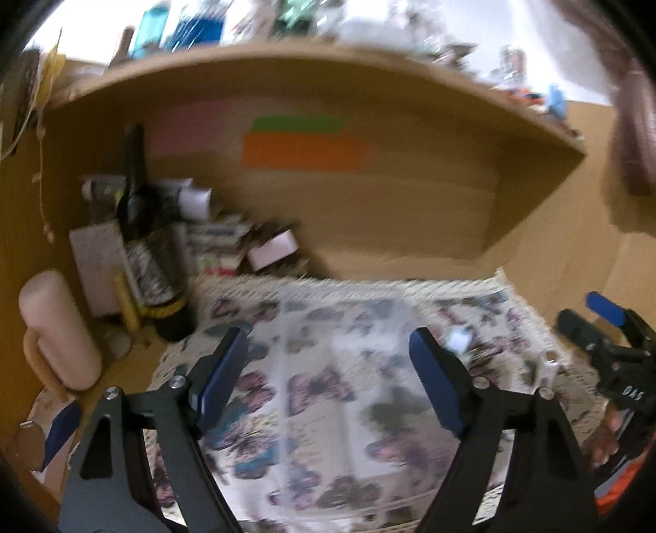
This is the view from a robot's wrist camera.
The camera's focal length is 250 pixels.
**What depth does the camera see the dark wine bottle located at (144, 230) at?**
approximately 0.230 m

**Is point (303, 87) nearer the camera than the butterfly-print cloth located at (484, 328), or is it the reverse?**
point (303, 87)

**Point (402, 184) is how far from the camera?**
approximately 0.434 m

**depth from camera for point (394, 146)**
approximately 0.398 m

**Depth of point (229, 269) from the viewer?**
approximately 0.355 m

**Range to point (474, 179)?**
approximately 0.438 m

